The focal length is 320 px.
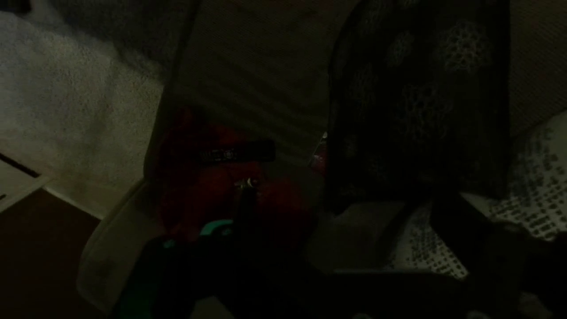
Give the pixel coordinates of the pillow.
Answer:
(436, 243)

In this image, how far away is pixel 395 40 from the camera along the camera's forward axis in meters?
0.470

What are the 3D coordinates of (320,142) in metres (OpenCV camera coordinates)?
(0.093, -0.049, 0.865)

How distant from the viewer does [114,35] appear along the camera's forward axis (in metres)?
1.274

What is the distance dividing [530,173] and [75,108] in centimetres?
168.2

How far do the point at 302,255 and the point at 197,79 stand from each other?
0.567 m

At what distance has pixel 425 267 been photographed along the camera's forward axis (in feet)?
1.265

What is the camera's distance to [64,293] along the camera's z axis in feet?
4.486

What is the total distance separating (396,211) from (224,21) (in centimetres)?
57.6

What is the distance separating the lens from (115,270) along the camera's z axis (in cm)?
94.8

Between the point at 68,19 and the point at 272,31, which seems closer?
the point at 272,31

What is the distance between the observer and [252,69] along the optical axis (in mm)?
802

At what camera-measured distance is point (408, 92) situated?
43.7cm

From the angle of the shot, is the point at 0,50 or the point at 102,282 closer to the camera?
the point at 102,282

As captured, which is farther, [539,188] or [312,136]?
[312,136]

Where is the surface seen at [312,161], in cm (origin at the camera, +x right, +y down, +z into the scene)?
(7.5, -0.1, 89.7)

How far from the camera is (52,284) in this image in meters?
1.375

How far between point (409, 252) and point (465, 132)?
167mm
